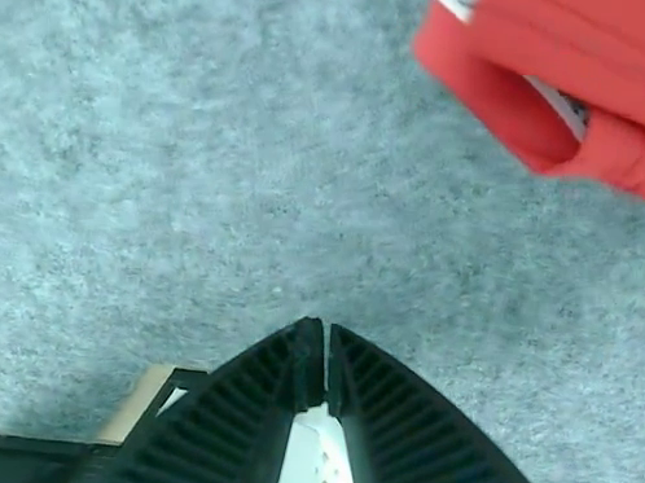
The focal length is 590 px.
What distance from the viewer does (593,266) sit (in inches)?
8.12

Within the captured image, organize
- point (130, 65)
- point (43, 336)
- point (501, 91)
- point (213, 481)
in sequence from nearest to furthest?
point (213, 481) < point (501, 91) < point (130, 65) < point (43, 336)

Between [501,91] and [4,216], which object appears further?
[4,216]

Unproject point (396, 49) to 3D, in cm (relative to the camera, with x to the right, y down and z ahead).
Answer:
(2.3, -5.8, 17.7)

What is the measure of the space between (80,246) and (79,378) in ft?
0.221

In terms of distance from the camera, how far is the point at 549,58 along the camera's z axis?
129mm

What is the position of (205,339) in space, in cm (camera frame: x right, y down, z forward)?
(-4.7, 4.0, 24.0)

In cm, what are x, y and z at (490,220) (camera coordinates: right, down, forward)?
(5.8, -0.7, 20.2)

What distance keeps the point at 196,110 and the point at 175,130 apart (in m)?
0.010

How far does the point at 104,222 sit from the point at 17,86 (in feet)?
0.173

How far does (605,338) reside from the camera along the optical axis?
22.1cm

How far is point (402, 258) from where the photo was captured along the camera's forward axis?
21.2cm

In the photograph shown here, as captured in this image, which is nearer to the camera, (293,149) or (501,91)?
(501,91)

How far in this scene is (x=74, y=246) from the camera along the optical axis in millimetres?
225

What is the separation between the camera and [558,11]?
12.6cm

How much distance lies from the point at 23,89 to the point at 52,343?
10.7cm

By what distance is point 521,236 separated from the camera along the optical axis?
0.667 feet

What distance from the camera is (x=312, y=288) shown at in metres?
0.223

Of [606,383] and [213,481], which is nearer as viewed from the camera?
[213,481]

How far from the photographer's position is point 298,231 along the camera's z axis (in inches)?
8.32

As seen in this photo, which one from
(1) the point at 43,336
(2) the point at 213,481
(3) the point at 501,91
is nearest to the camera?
(2) the point at 213,481

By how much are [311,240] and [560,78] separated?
107 mm

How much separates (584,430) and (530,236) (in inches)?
3.87
